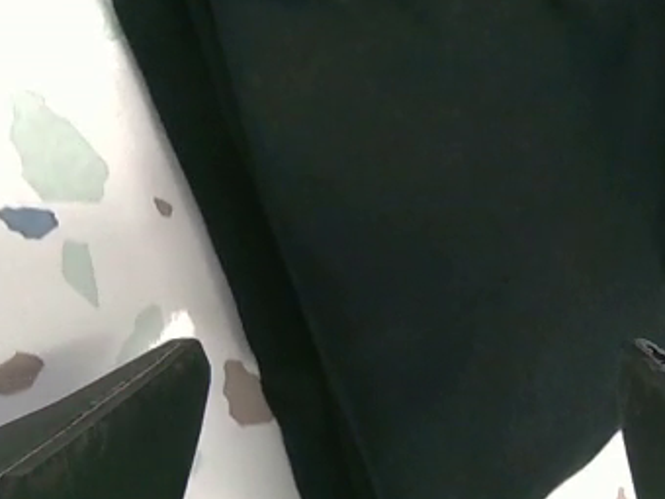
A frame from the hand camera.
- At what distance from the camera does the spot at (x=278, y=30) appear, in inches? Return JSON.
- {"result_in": 6.7}
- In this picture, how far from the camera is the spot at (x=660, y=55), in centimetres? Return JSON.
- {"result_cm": 24.8}
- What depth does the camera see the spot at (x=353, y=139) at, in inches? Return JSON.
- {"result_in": 7.1}
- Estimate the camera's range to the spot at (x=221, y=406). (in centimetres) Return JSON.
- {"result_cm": 19.7}
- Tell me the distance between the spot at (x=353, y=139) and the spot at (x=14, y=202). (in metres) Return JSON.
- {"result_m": 0.073}
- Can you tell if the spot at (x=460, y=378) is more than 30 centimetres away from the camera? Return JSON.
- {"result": false}
